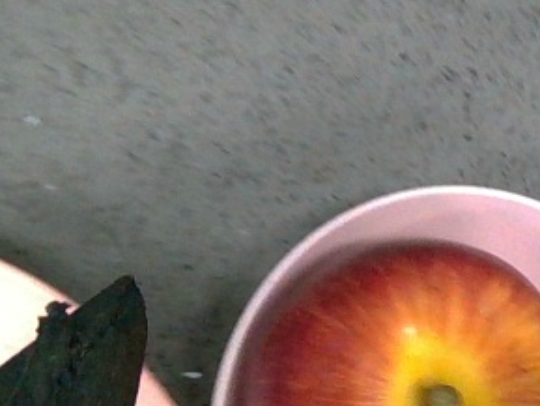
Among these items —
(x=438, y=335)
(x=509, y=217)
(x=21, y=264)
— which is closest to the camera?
(x=438, y=335)

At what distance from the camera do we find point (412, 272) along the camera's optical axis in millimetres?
153

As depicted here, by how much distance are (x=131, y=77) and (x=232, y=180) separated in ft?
0.155

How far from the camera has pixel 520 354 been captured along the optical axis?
143mm

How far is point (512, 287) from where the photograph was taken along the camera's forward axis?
6.03 inches

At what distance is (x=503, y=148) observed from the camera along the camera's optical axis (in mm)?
240

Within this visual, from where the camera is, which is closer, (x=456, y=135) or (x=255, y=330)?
(x=255, y=330)

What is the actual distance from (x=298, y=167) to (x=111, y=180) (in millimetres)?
56

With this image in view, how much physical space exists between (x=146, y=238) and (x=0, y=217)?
0.041 metres

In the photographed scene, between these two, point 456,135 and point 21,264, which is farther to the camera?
point 456,135

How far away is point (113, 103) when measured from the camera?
0.788 feet

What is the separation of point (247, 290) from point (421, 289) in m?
0.080

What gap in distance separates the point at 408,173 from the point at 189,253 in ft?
0.237

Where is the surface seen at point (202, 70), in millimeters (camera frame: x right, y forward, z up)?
(-21, 246, 43)

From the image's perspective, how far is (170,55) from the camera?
24.8 centimetres

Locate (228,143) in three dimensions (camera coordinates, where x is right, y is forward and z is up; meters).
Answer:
(-0.012, 0.237, 0.019)

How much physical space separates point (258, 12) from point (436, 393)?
0.158 meters

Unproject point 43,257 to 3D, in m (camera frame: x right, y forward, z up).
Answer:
(-0.063, 0.221, -0.015)

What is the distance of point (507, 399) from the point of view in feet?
0.458

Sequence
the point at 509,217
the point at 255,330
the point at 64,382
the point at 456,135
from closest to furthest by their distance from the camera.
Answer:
the point at 64,382 < the point at 255,330 < the point at 509,217 < the point at 456,135

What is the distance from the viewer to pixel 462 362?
142 mm

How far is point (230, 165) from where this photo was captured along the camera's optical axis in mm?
235
